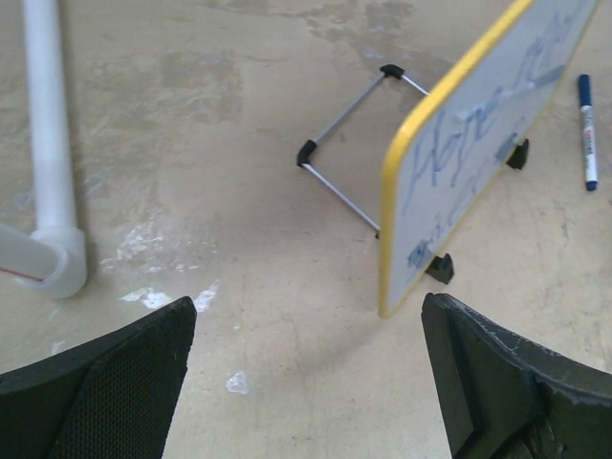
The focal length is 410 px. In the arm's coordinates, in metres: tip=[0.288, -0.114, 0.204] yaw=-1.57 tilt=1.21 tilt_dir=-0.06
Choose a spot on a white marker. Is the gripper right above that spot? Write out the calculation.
White marker: pixel (589, 142)
Where the gripper would land: (290, 347)
Offset right in the picture ≈ 0.310 m
Offset up in the picture ≈ 0.213 m
Picture right, in the arm's axes = (cos(yaw), sin(yaw)) = (cos(-1.57), sin(-1.57)) = (0.001, -1.000)
Picture up, in the arm's axes = (-sin(yaw), cos(yaw)) = (1.000, 0.001)
Move = offset right * picture right + offset up * picture up = 0.310 * (0.001, -1.000) + 0.213 * (1.000, 0.001) = (0.213, -0.310) m
Target = tip + move = (0.288, -0.114) + (0.213, -0.310) = (0.501, -0.424) m
Length of the move = sqrt(0.213^2 + (-0.310)^2) = 0.376 m
Lined up (within 0.02 m)? 0.376 >= 0.02, so no
